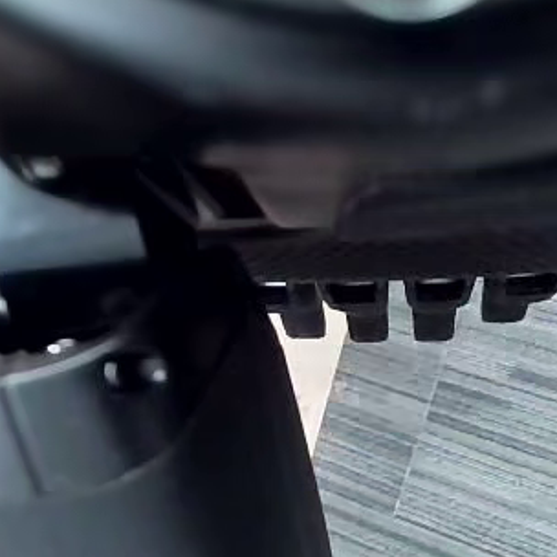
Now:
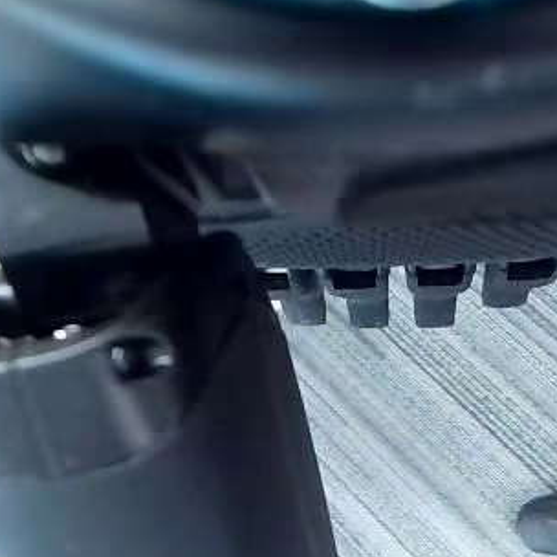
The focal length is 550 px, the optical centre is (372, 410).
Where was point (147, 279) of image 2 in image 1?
on the gripper
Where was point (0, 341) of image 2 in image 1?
on the gripper
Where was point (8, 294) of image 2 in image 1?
on the gripper
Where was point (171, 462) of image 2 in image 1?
on the gripper
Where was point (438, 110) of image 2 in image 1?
on the gripper
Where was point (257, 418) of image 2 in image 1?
on the gripper
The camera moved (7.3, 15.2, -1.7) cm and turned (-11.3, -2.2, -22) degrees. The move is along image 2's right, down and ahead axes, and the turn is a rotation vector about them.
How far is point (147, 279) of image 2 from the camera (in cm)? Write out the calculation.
Match in image 1: it moves with the camera, so can't triangulate
Estimated depth: about 5.2 cm
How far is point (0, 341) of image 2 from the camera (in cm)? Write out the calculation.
Match in image 1: it moves with the camera, so can't triangulate
Estimated depth: about 5.1 cm
